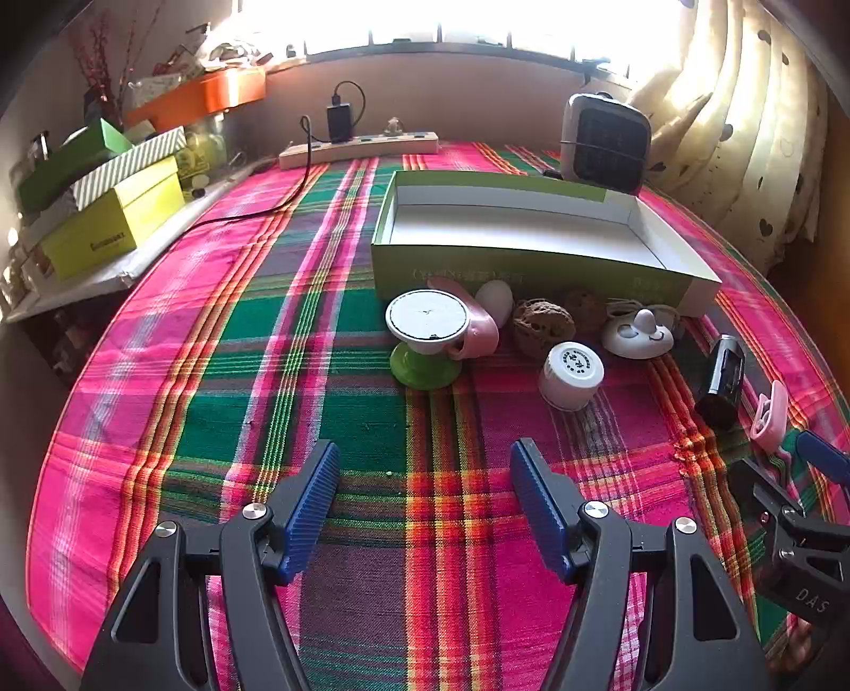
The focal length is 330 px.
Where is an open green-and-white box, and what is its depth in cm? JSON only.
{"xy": [532, 266], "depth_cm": 16.1}
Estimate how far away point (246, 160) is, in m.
0.502
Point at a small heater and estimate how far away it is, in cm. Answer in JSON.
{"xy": [606, 141], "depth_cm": 28.4}
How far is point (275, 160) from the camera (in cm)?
45.4
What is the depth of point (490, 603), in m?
0.086
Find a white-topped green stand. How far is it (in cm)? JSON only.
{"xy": [425, 340], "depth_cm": 12.0}
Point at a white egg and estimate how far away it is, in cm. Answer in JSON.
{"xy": [495, 301], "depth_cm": 15.5}
